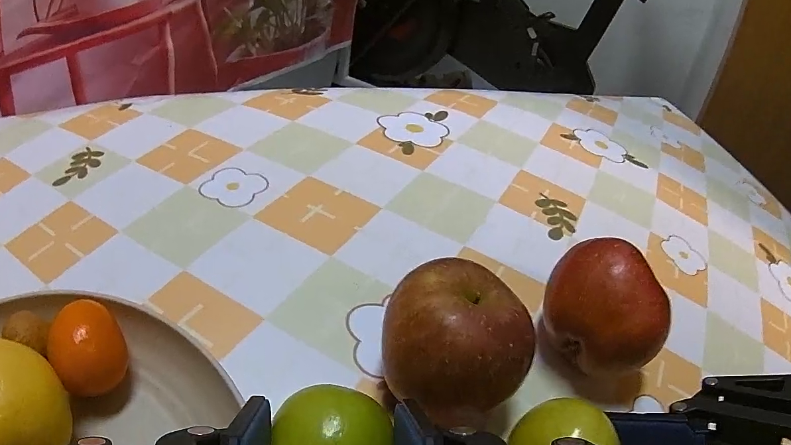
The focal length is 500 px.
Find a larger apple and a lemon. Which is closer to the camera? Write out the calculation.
Larger apple: at (459, 333), depth ≈ 17.3 cm
Lemon: at (2, 408), depth ≈ 13.6 cm
Comparison: 13.6 < 17.3
Closer to the camera: lemon
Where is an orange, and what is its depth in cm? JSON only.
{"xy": [87, 351], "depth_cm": 17.8}
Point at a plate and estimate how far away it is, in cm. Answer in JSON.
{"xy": [175, 387], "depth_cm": 19.8}
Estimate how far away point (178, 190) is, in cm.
30.2
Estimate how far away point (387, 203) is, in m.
0.305
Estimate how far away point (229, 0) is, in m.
0.839
